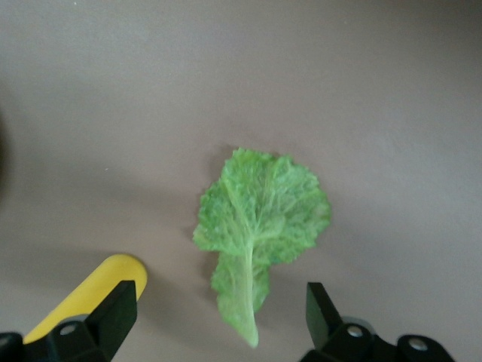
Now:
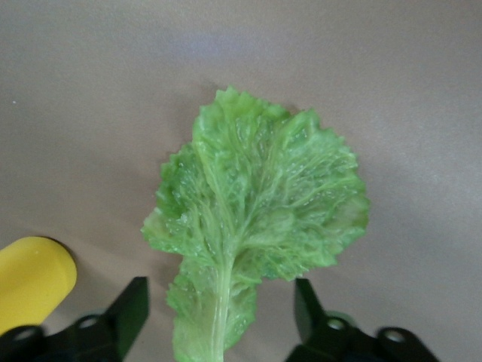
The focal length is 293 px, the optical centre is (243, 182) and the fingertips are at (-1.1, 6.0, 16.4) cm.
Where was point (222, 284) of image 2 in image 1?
[247, 267]
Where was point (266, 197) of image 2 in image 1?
[267, 208]
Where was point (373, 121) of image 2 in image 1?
[324, 155]
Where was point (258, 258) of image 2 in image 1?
[267, 249]
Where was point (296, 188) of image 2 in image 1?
[284, 201]
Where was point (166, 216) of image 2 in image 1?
[206, 228]
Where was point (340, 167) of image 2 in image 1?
[308, 185]
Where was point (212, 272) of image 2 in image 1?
[240, 260]
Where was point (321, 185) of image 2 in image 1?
[299, 197]
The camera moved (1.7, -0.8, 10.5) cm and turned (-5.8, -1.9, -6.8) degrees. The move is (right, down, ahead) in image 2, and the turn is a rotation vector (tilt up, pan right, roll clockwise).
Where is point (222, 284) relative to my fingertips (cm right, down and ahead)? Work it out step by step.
In image 1: (247, 267)
Lens distortion: small
Without the rotation = (247, 267) rotated by (5.8, 1.9, 6.8) degrees = (248, 236)
Parallax in y = 236 − 284 = -48 px
Pixels from centre = 236 − 182 = 54 px
Depth = (focal length × move down − pixels from centre × move ahead) / parallax = (293 × (-0.8) − 54 × 10.5) / (-48) = (-234.4 − 567) / (-48) = -801.4 / (-48) = 16.7 cm
Right of the camera = (x − centre x) × depth / focal length = (222 − 243) × 16.7 / 293 = -1.2 cm
Down from the camera = (y − centre y) × depth / focal length = (284 − 182) × 16.7 / 293 = 5.8 cm
Offset = (right, down, depth) − fingertips = (-1.2, 5.8, 16.7) − (-1.1, 6.0, 16.4) = (-0.1, -0.2, 0.3) cm
If I closed now, would that point be between the fingertips? yes
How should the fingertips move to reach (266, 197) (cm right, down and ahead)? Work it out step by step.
In image 1: (267, 208)
Lens distortion: small
Without the rotation = (267, 208) rotated by (5.8, 1.9, 6.8) degrees = (275, 182)
Parallax in y = 182 − 197 = -15 px
Pixels from centre = 182 − 182 = 0 px
Depth = (focal length × move down − pixels from centre × move ahead) / parallax = (293 × (-0.8) − 0 × 10.5) / (-15) = (-234.4 − 0) / (-15) = -234.4 / (-15) = 15.6 cm
Right of the camera = (x − centre x) × depth / focal length = (266 − 243) × 15.6 / 293 = 1.2 cm
Down from the camera = (y − centre y) × depth / focal length = (197 − 182) × 15.6 / 293 = 0.8 cm
Offset = (right, down, depth) − fingertips = (1.2, 0.8, 15.6) − (-1.1, 6.0, 16.4) = (2.3, -5.2, -0.8) cm
If I closed now, would that point be between the fingertips? no
